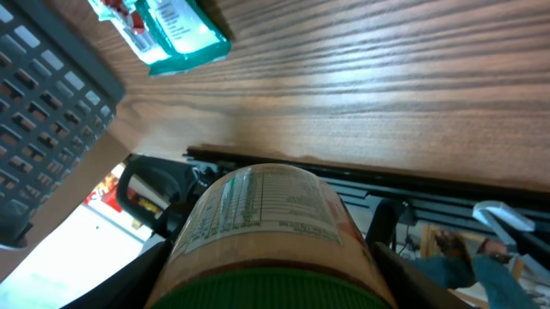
<question>Compute the depth of point [89, 257] in camera coordinates. Reply in plain English.</question>
<answer>The range from the camera to point [89, 257] is 222.7 cm.</answer>
<question>Compute the depth of point [73, 288] in camera coordinates. Reply in plain English.</question>
<answer>The range from the camera to point [73, 288] is 216.5 cm.</answer>
<question>Compute the depth of point [94, 233] in camera coordinates. Reply in plain English.</question>
<answer>The range from the camera to point [94, 233] is 223.3 cm.</answer>
<question>Compute the depth of point [510, 222] in camera coordinates. Reply in plain English.</question>
<answer>The range from the camera to point [510, 222] is 22.3 cm.</answer>
